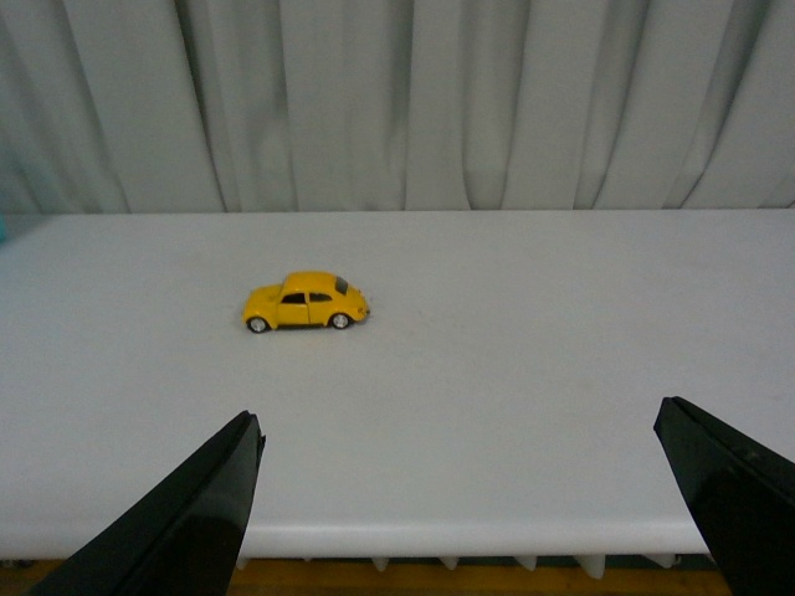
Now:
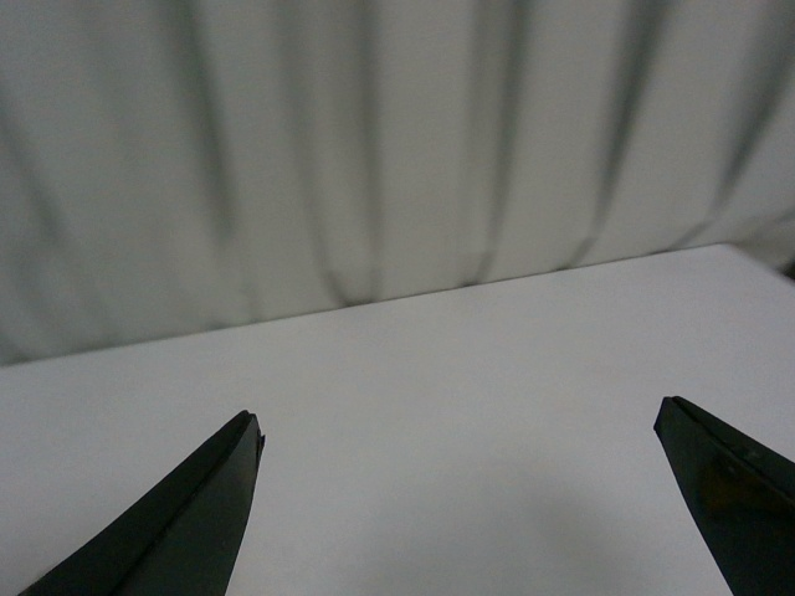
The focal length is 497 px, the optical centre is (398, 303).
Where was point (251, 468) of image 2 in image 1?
on the gripper
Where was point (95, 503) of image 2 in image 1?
hidden
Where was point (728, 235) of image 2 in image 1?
out of view
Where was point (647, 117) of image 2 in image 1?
out of view
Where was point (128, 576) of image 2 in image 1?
on the gripper
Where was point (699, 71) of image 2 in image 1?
out of view
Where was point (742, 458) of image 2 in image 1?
on the gripper
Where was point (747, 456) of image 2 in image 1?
on the gripper
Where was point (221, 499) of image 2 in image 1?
on the gripper
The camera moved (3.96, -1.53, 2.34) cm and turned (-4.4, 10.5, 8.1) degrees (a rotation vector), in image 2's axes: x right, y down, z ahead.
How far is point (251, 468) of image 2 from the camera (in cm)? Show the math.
Same point in image 1: it moves with the camera, so can't triangulate
Depth by eye ≈ 9.4 cm
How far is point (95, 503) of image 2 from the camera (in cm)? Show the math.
Same point in image 1: hidden, so can't triangulate
Depth by eye ≈ 37.3 cm
